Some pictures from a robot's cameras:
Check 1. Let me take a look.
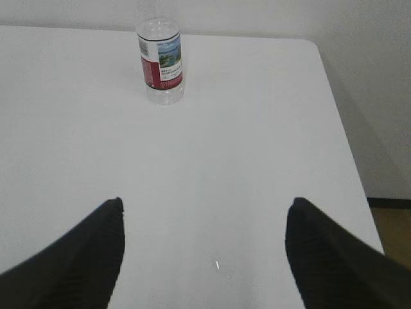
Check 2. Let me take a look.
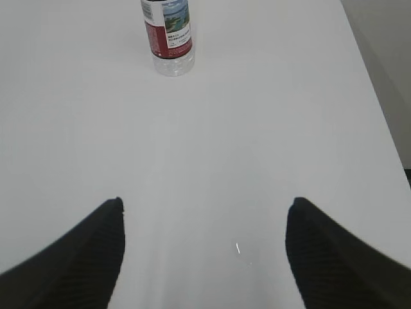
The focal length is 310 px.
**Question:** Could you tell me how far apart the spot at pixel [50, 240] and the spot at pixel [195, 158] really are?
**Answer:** approx. 18.1 centimetres

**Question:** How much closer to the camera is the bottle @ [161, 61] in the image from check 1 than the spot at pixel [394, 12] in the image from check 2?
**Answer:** 16.6 centimetres

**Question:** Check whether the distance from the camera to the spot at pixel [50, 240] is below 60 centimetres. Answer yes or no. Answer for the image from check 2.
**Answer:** yes

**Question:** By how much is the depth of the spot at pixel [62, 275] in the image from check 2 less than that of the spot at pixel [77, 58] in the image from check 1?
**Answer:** 53.4 centimetres

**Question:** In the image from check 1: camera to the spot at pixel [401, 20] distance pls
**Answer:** approx. 63.5 centimetres

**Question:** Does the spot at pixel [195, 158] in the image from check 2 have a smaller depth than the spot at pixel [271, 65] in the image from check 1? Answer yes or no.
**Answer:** yes

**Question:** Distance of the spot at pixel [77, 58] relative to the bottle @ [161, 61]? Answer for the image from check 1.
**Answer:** approx. 23.0 centimetres

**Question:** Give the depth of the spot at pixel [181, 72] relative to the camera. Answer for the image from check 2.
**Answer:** approx. 48.1 centimetres

